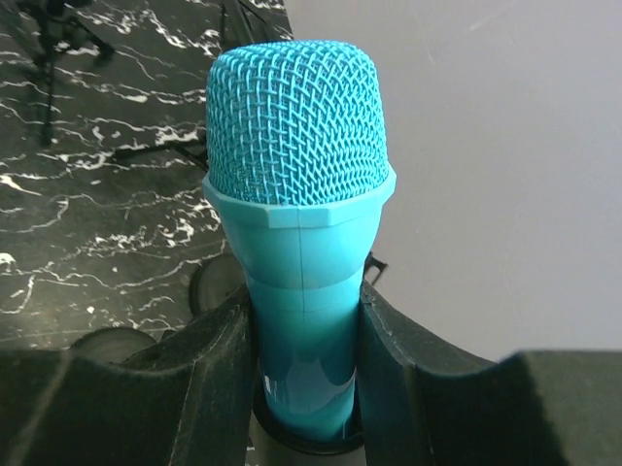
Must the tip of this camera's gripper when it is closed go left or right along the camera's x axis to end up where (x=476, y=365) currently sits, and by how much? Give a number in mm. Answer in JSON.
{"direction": "right", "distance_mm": 32}

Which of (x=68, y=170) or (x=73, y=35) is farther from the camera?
(x=68, y=170)

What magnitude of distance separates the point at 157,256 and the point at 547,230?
49.9 cm

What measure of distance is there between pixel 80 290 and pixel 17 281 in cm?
5.4

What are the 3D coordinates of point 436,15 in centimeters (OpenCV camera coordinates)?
(18.5, -32.8, 55.7)

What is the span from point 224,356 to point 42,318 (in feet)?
1.242

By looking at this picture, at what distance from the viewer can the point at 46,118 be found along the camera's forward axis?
0.413 metres

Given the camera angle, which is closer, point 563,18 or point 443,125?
point 563,18

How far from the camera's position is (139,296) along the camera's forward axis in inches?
17.00

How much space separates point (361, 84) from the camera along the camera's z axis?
85 millimetres

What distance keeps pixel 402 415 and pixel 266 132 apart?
0.062 metres

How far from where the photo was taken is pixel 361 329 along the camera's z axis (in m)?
0.116

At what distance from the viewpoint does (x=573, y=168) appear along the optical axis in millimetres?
469

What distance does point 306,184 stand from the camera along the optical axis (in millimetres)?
85

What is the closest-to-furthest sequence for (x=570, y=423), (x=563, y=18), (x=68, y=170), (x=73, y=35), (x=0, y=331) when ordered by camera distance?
(x=570, y=423) < (x=0, y=331) < (x=73, y=35) < (x=68, y=170) < (x=563, y=18)

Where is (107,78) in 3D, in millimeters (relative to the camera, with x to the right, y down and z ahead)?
(-255, -198, 471)

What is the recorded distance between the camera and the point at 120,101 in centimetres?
47.6

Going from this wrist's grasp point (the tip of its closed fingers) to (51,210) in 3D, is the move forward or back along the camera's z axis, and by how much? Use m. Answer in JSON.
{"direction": "forward", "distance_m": 0.245}

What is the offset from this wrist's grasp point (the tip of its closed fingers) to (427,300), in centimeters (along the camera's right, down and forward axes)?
(19.3, 8.6, 48.2)

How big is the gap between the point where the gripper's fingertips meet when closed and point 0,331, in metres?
0.349

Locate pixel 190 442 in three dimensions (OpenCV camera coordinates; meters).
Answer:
(-0.020, 0.034, 0.062)

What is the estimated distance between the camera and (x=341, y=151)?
0.086 m

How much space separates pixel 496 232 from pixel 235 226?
53.3 centimetres

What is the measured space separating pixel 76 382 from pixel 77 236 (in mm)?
434

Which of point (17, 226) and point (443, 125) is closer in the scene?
point (17, 226)

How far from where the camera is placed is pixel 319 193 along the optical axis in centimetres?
8.6

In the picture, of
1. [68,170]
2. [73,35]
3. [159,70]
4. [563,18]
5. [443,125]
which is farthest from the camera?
[443,125]
